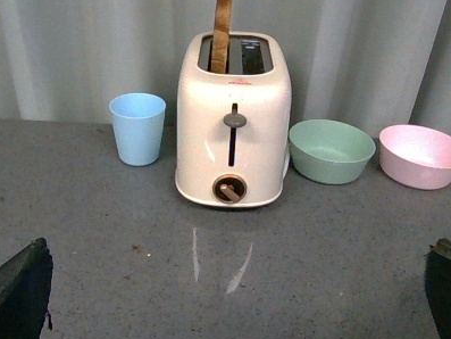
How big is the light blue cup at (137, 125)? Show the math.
True span ≈ 10.6 cm
Endpoints: (137, 93), (137, 165)
Apparent span = 165 - 93 = 72 px
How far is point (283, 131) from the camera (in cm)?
50.9
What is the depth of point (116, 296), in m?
0.444
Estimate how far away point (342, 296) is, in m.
0.453
